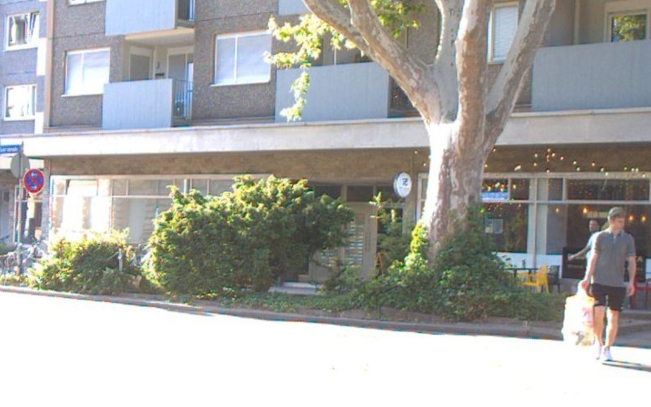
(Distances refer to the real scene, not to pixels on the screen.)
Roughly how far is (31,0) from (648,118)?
3120 centimetres

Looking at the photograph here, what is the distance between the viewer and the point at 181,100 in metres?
40.9

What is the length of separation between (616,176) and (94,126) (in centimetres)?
1774

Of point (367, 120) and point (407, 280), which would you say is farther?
point (367, 120)

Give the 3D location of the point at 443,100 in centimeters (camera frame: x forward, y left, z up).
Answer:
(2431, -206, 175)

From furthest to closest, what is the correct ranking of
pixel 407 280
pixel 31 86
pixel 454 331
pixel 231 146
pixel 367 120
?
1. pixel 31 86
2. pixel 231 146
3. pixel 367 120
4. pixel 407 280
5. pixel 454 331

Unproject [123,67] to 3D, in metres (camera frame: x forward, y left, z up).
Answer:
(41.30, 6.25, 4.02)

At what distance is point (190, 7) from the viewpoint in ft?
135

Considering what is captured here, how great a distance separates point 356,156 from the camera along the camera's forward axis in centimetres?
3517

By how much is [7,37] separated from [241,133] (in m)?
21.7

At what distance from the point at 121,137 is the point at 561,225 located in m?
13.3

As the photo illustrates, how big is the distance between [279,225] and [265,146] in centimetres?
890

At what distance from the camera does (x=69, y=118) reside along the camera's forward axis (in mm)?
42720

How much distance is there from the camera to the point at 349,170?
3532 centimetres

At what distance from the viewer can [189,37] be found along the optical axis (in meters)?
40.3

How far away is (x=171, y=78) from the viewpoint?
41730mm

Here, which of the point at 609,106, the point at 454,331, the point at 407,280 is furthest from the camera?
the point at 609,106

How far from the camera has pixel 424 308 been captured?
23.5m

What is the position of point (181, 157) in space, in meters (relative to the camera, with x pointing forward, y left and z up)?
(39.34, 4.23, 1.28)

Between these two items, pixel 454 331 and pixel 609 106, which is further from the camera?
pixel 609 106

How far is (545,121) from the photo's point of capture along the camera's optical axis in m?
30.1

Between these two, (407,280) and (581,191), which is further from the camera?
(581,191)

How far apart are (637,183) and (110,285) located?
47.9 ft
